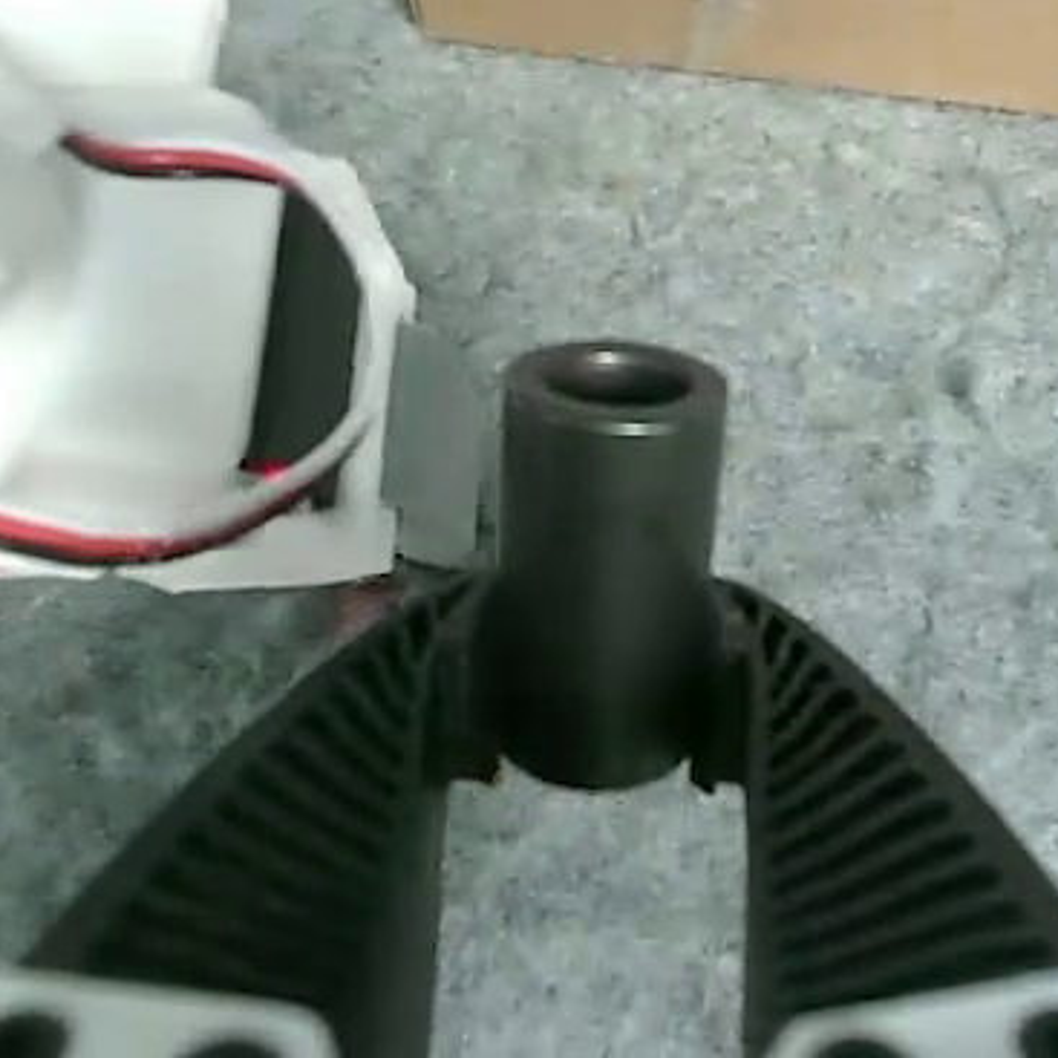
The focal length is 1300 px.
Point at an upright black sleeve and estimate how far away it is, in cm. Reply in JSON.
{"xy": [603, 543], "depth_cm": 9.6}
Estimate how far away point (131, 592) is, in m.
0.213
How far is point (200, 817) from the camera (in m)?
0.084
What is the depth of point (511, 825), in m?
0.198
